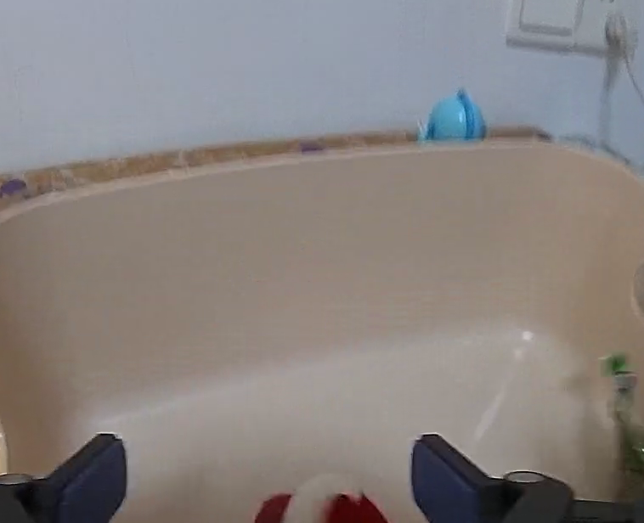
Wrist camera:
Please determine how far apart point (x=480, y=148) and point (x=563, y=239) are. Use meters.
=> 0.07
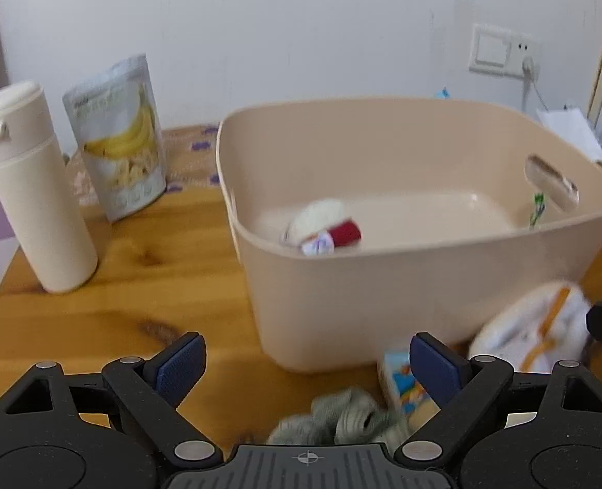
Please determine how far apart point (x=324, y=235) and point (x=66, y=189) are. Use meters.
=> 0.21
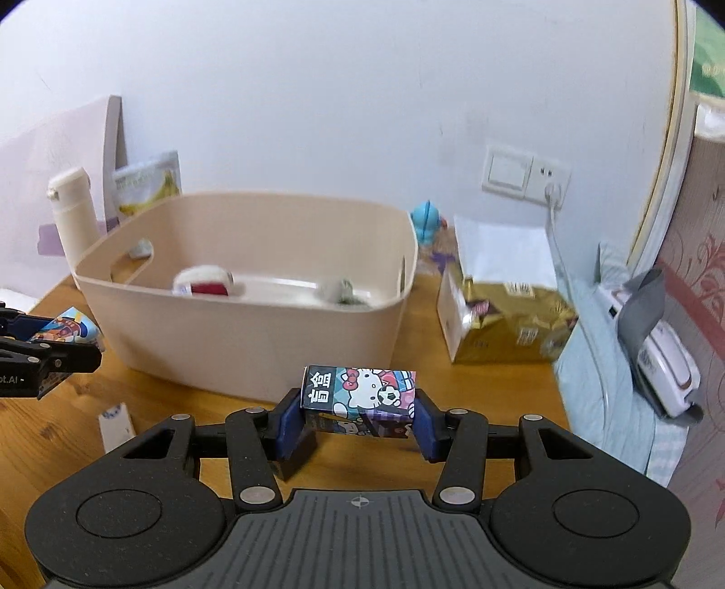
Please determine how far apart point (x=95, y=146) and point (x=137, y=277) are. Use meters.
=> 0.51
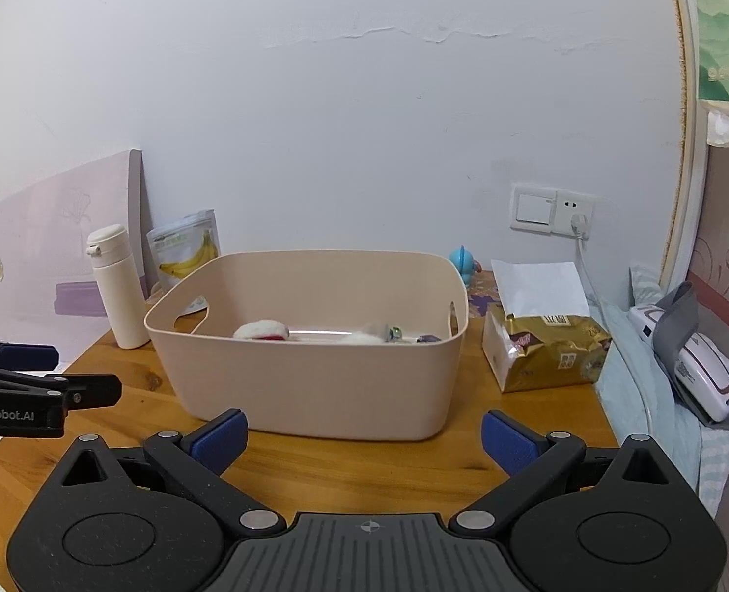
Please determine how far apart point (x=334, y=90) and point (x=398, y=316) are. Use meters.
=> 0.43
